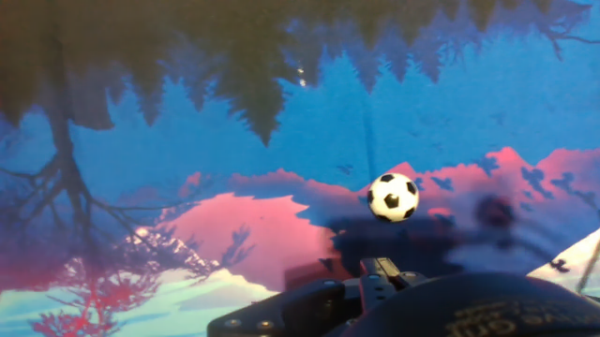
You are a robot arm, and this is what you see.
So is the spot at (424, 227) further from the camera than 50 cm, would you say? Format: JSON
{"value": false}
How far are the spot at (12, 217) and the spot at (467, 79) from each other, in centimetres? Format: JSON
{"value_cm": 36.9}
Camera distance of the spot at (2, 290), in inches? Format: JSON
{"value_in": 13.4}
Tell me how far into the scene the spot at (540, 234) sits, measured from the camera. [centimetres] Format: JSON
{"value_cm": 32.2}
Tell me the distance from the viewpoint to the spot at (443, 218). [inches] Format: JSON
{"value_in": 12.7}
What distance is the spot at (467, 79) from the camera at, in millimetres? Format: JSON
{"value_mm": 316}
